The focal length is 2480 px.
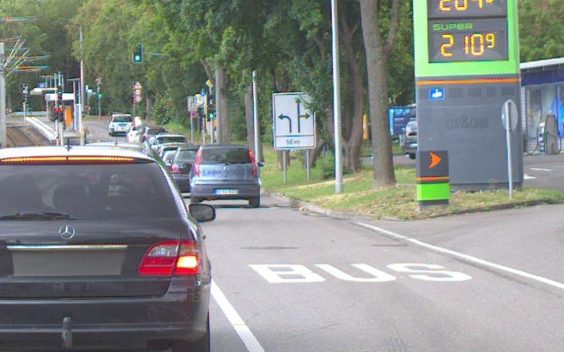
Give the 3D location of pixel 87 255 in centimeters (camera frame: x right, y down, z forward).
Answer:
(-114, 47, 1452)

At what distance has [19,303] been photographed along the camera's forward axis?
566 inches

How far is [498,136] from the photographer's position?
4884 centimetres

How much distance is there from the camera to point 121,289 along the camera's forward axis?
14463 mm

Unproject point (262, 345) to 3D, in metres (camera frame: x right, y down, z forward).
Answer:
(-0.15, 1.27, 18.67)

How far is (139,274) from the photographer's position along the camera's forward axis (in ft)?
47.4

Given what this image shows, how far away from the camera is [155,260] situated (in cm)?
1444

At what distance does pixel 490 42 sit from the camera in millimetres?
49031

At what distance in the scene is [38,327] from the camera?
47.0 feet

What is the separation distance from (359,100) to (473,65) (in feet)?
31.1

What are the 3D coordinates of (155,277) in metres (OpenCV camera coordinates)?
(-0.74, 0.59, 14.47)

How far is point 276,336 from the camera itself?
1945cm

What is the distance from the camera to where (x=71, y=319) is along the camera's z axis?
14.4m

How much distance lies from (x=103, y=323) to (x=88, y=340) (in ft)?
0.46
